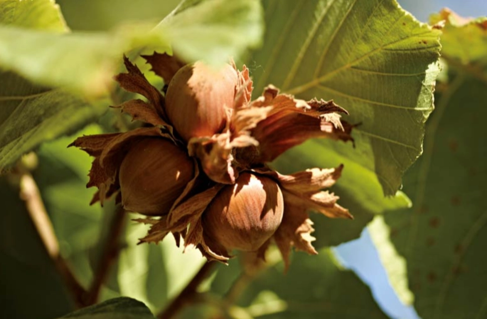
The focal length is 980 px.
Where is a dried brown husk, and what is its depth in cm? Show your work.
Pixel: (228, 158)
Edge pixels: (78, 138), (339, 174)
Apparent size = √((339 - 78)² + (174 - 138)²) = 263 px
Real size ≈ 5.9 cm
Distance from the camera = focal length · real size / apparent size = 980 · 5.9 / 263 = 22.0 cm
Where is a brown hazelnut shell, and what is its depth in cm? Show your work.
Pixel: (244, 214)
Edge pixels: (208, 243), (278, 186)
Apparent size = √((278 - 208)² + (243 - 186)²) = 90 px
Real size ≈ 2.0 cm
Distance from the camera = focal length · real size / apparent size = 980 · 2.0 / 90 = 21.8 cm
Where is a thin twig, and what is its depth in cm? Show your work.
Pixel: (48, 235)
Edge pixels: (21, 174), (81, 306)
Apparent size = √((81 - 21)² + (306 - 174)²) = 145 px
Real size ≈ 4.5 cm
Distance from the camera = focal length · real size / apparent size = 980 · 4.5 / 145 = 30.4 cm
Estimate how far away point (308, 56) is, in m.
0.254
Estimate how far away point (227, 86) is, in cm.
21.4
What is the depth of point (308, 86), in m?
0.254
